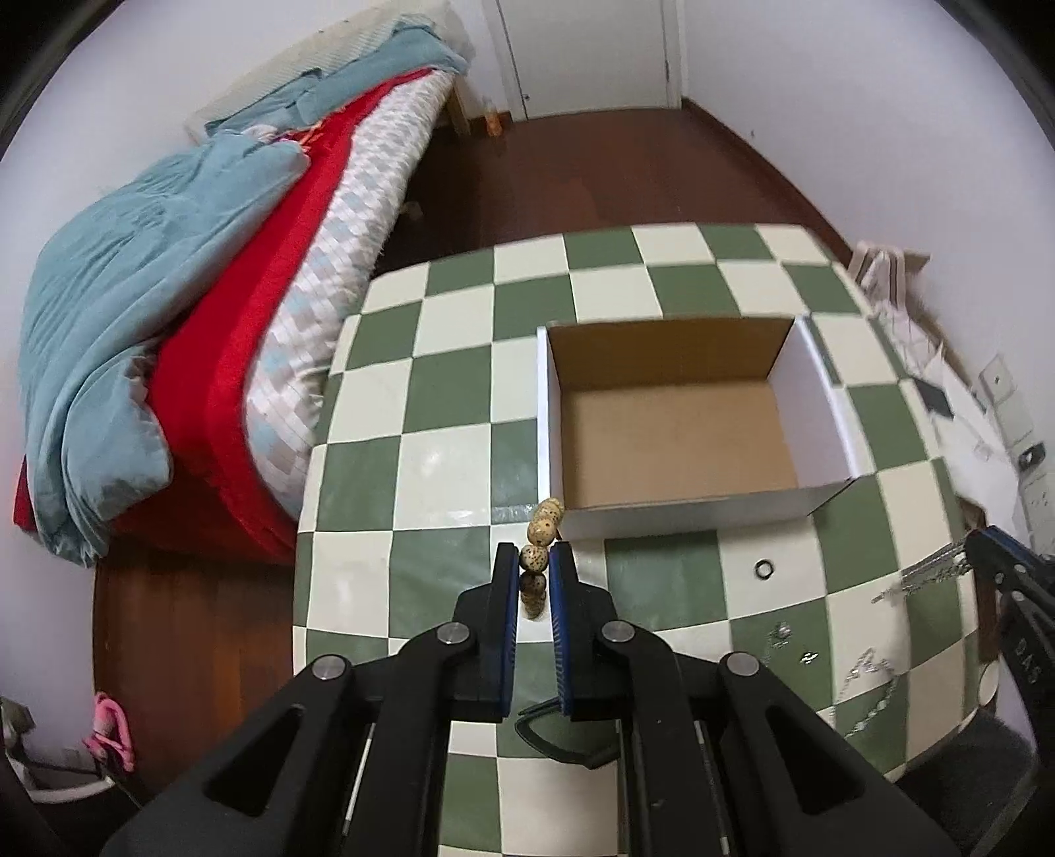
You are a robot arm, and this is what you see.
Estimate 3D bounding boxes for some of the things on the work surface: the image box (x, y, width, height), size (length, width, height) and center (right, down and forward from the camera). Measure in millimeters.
white cardboard box: [537, 317, 327, 222], [185, 130, 67], [103, -2, 240] mm

